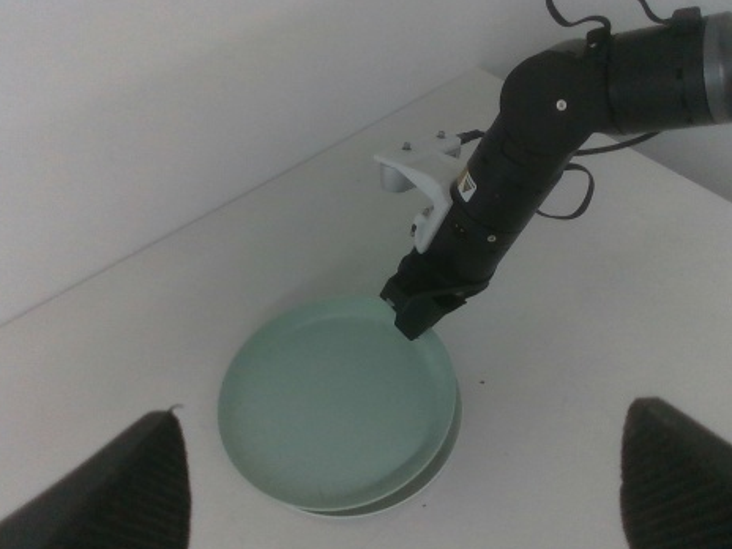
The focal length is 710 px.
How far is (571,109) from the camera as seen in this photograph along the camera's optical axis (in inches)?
15.57

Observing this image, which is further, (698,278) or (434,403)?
(698,278)

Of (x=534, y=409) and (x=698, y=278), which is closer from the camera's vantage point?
(x=534, y=409)

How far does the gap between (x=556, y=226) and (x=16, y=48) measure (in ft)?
1.700

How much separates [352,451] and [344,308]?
14.6 cm

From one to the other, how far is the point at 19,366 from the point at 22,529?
2.064 ft

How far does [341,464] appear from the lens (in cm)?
57.6

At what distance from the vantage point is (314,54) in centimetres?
76.9

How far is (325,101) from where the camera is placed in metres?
0.818

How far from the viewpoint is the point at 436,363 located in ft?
2.061

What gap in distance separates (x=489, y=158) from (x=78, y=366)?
16.77 inches

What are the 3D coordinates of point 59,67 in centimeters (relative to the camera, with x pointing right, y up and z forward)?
(-24.6, 16.7, 58.2)

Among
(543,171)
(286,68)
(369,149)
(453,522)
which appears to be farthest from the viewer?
(369,149)

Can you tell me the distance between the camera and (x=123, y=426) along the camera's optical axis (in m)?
0.609

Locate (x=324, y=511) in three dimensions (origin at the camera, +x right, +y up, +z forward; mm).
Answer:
(-31, -178, 538)

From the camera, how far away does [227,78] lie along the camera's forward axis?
705 mm

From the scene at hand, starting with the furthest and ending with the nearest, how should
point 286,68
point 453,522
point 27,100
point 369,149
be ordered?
point 369,149
point 286,68
point 27,100
point 453,522

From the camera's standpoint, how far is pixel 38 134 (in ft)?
1.975

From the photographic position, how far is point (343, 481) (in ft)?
1.855

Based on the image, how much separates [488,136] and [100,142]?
377mm

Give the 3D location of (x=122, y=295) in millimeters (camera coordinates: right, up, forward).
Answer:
(-241, -21, 714)

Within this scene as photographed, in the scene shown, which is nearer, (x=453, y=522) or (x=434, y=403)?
(x=453, y=522)

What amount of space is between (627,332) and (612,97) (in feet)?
1.078
